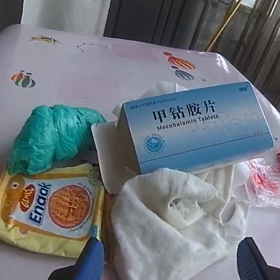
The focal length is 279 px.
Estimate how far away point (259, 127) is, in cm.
24.8
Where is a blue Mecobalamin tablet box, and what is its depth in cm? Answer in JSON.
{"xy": [196, 125], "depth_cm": 23.8}
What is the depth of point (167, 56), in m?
0.57
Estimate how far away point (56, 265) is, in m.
0.18
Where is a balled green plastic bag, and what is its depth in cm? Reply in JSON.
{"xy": [53, 137], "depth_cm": 21.4}
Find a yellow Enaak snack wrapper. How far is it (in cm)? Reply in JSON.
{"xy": [44, 212], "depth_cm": 20.2}
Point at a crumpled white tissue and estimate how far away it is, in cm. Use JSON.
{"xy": [176, 230], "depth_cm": 21.4}
